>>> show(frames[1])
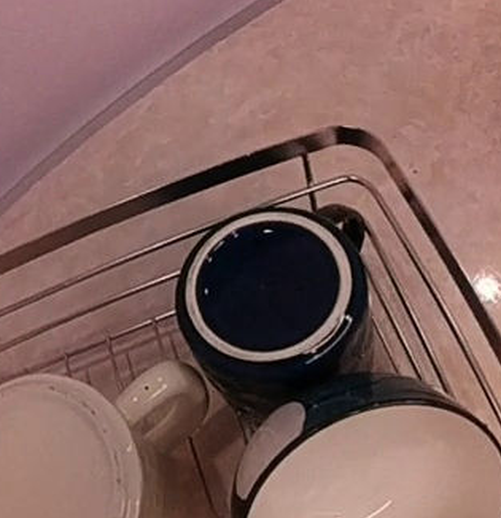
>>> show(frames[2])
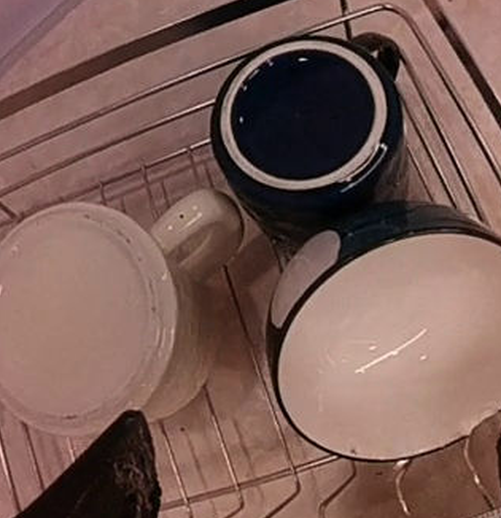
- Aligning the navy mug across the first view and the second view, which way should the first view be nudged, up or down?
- up
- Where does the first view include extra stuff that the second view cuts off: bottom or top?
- top
